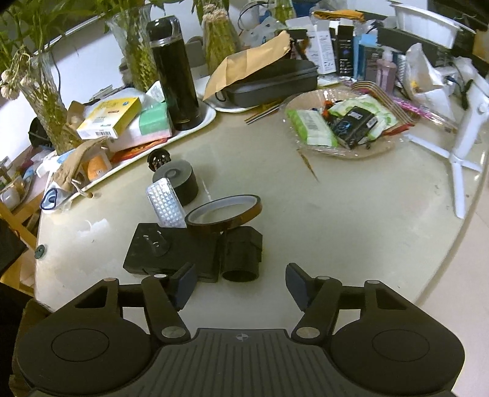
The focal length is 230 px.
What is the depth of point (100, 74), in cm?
71.6
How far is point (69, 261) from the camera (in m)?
0.28
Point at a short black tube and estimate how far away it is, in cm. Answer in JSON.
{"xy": [242, 256], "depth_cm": 21.2}
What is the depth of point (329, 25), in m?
0.43
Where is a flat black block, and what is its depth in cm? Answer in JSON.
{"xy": [171, 253], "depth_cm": 23.3}
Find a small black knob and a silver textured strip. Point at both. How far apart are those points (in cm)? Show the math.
Small black knob: at (158, 157), depth ≈ 35.7 cm
Silver textured strip: at (165, 202), depth ≈ 26.9 cm
Difference in the image plane ≈ 9.2 cm
Depth difference = 35.7 - 26.9 = 8.8 cm
Total distance = sqrt(difference in the image plane^2 + depth difference^2) = sqrt(9.2^2 + 8.8^2) = 12.7 cm
